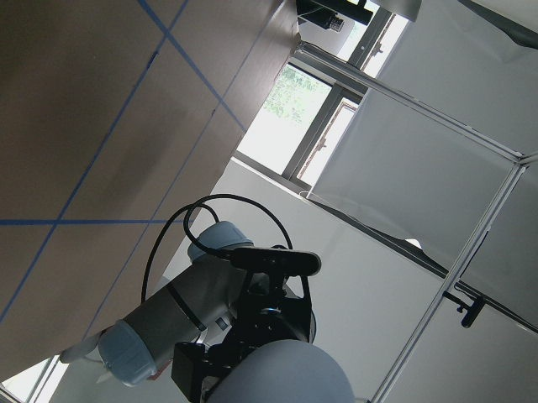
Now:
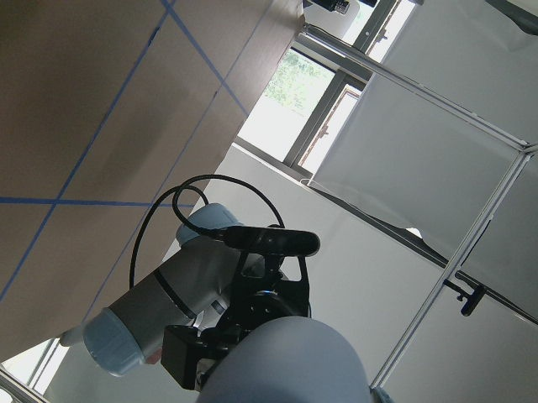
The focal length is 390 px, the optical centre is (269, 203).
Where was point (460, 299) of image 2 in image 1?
[460, 310]
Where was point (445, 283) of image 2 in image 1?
[444, 295]
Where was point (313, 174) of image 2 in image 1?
[311, 186]
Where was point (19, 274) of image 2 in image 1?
[20, 295]
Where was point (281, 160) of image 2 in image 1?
[279, 173]
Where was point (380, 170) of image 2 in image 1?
[378, 182]
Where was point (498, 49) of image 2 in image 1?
[492, 62]
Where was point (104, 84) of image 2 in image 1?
[104, 107]
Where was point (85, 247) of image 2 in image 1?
[85, 265]
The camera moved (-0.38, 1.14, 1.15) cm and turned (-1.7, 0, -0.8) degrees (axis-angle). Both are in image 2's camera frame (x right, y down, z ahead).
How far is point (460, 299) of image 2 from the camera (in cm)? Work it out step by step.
Match in image 1: (460, 310)
Lens distortion: small
With the camera's turn undone = (460, 310) rotated by (1.7, 0, 0.8) degrees = (457, 300)
Shift in x = 457 − 460 = -3 px, too small to triangulate
Estimated depth ≈ 135.7 cm
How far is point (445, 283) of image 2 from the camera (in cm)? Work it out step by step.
Match in image 1: (444, 295)
Lens distortion: small
With the camera's turn undone = (444, 295) rotated by (1.7, 0, 0.8) degrees = (442, 285)
Shift in x = 442 − 445 = -3 px, too small to triangulate
Estimated depth ≈ 132.2 cm
